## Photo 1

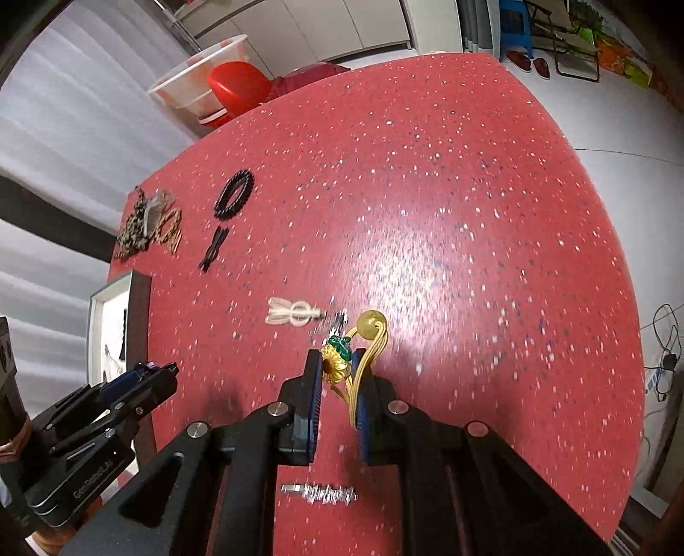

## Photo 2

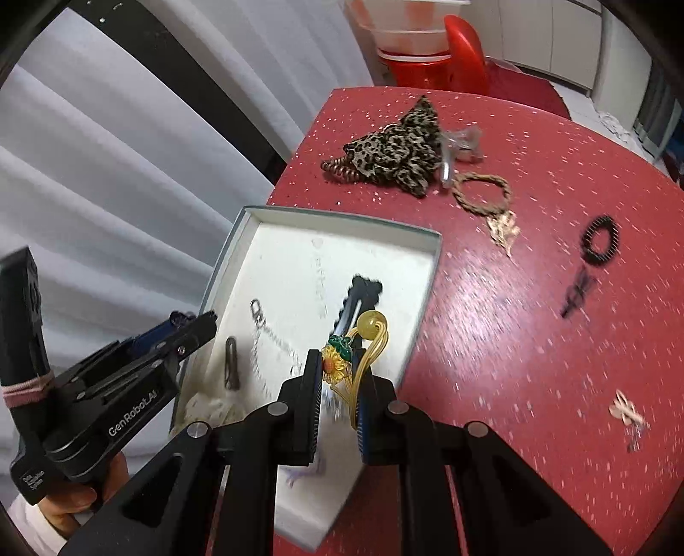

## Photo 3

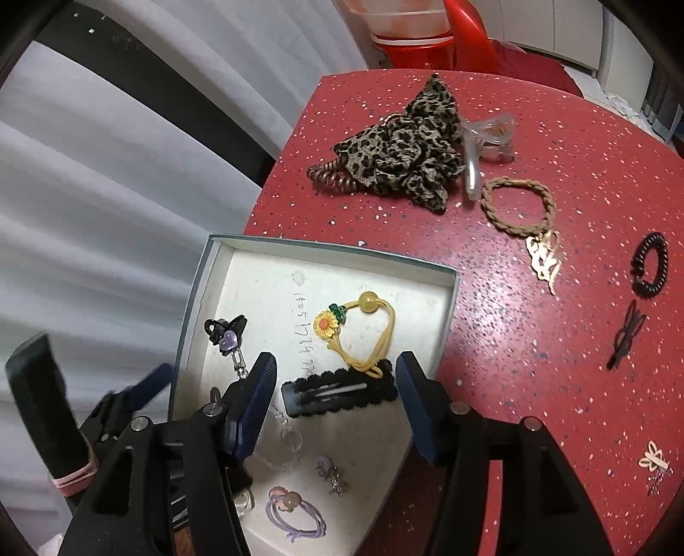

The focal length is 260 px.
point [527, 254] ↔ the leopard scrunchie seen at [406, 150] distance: 11cm
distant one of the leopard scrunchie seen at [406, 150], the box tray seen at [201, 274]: The box tray
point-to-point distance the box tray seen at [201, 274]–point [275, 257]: 7cm
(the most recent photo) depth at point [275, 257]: 22cm
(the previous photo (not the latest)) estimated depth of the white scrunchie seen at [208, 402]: 23cm
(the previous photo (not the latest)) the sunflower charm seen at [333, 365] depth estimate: 12cm
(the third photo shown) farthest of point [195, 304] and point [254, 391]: Point [195, 304]
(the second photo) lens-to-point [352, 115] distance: 30cm
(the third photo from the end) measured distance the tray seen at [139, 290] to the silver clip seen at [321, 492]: 33cm
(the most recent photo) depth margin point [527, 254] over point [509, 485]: 9cm
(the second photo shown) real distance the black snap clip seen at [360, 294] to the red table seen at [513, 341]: 13cm
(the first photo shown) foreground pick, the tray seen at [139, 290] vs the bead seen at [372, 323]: The bead
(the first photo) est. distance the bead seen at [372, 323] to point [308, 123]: 27cm
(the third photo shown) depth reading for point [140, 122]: 22cm
